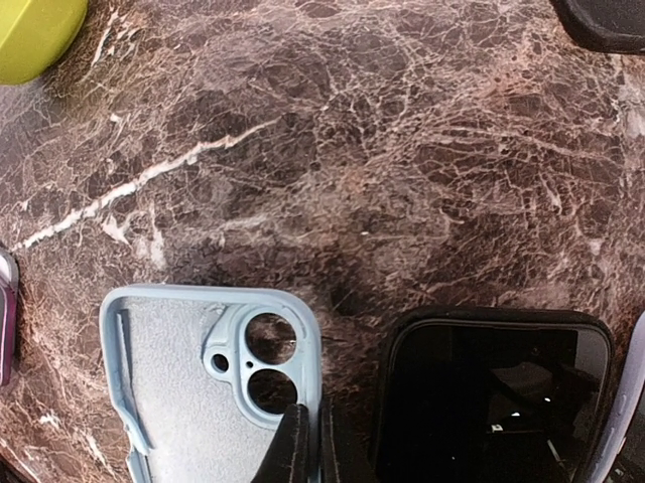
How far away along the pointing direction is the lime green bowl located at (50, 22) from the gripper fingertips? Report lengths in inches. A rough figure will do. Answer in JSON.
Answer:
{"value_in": 4}
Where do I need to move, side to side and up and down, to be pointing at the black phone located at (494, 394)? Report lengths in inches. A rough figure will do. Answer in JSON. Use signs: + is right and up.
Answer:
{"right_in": 2, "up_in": 0}
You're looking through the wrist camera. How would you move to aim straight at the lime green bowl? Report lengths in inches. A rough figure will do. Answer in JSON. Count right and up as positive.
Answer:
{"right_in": -6, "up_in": 6}
